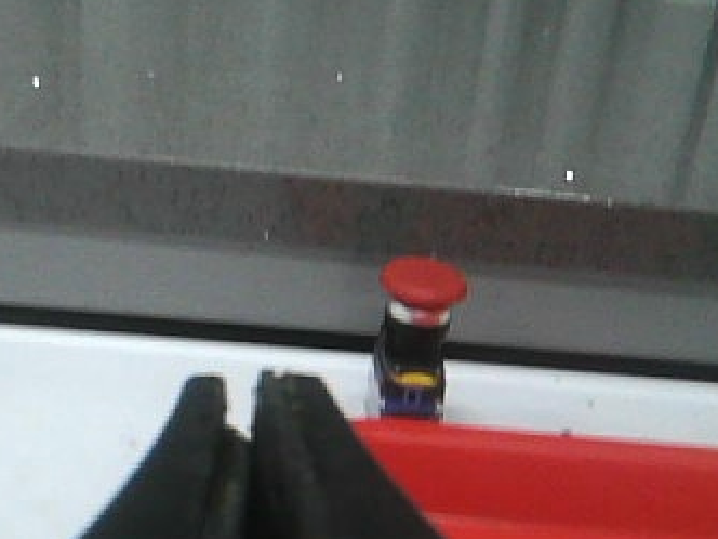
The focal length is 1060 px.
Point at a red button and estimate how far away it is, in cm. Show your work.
Location: (420, 330)
Edge pixels: (378, 333), (445, 339)
Size in the image = sqrt((445 - 378)^2 + (339 - 333)^2) = 67 px
Real size ≈ 3.0 cm
Distance from the camera = focal length * real size / size in the image = 1060 * 3.0 / 67 = 47.5 cm
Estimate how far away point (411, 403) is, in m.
0.476
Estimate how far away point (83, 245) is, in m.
0.548
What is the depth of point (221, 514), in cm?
9.6
